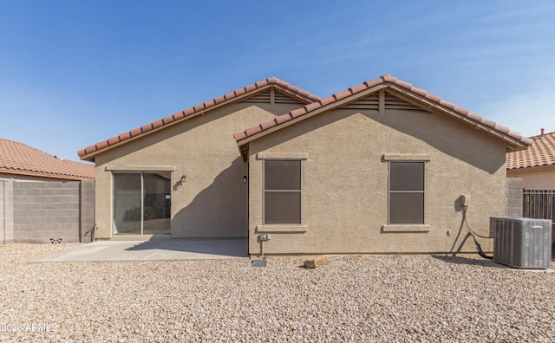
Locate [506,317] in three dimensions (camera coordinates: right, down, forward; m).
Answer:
(3.53, 2.26, 3.96)

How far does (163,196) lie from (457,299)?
30.0ft

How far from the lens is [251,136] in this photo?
273 inches

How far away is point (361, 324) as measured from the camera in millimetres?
3707

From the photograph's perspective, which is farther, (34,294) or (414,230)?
(414,230)

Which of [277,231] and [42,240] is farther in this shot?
[42,240]

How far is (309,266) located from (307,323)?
257cm

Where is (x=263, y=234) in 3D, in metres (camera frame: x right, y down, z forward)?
(-0.39, 1.73, 7.04)

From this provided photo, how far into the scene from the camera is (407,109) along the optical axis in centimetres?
735

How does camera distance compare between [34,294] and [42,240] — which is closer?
[34,294]

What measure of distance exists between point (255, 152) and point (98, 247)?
243 inches

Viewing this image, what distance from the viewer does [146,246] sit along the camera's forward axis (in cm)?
852

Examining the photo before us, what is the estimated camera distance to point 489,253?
7.24 metres

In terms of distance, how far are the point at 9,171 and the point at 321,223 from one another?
44.1ft

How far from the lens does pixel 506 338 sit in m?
3.42

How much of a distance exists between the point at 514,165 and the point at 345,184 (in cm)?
1038

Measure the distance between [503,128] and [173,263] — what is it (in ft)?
31.5

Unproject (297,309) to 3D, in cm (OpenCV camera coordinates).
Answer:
(33, 224, 414)

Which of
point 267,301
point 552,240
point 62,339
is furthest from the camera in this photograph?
point 552,240

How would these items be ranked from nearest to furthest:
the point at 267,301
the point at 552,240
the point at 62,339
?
the point at 62,339 < the point at 267,301 < the point at 552,240

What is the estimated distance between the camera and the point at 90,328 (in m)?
3.62

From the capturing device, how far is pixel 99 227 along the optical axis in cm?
936

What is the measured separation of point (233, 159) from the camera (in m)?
9.79
